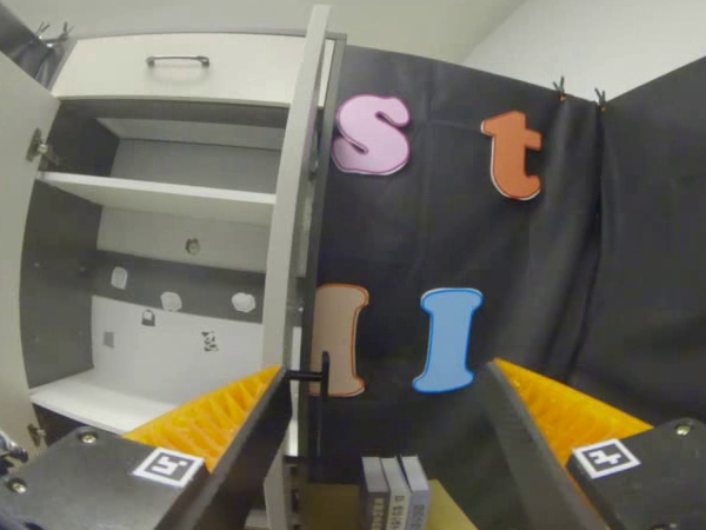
Prompt: I'm trying to figure out how much farther back the point at (630, 125) is than the point at (700, 284). Any idea in metres?
Response: 0.236 m

Prompt: I'm trying to figure out how much farther back the point at (603, 276) is than the point at (124, 415). Any idea in metres?
Response: 0.297 m

Prompt: I'm trying to figure out how much farther back the point at (543, 296) is than the point at (165, 116). Any idea in metres?
Response: 0.302 m

Prompt: What depth does the camera see the point at (354, 438) at in metres?
Response: 0.863 m

Prompt: distance the point at (700, 284) and the point at (354, 438)
Use metres.
Response: 0.893 m

Prompt: Find the real distance, not the image one, between the point at (165, 116) and the point at (124, 415). Use metres.
Response: 0.613 m

